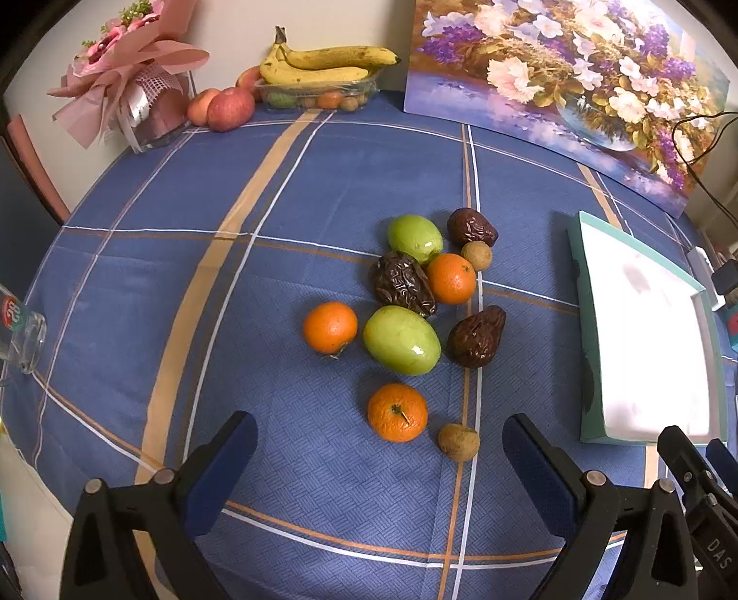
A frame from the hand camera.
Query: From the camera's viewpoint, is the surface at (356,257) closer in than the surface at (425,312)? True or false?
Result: False
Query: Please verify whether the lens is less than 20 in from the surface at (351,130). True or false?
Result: True
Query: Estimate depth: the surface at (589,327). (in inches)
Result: 7.7 in
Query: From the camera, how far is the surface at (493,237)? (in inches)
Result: 9.2 in
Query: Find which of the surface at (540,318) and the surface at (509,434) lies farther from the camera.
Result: The surface at (540,318)
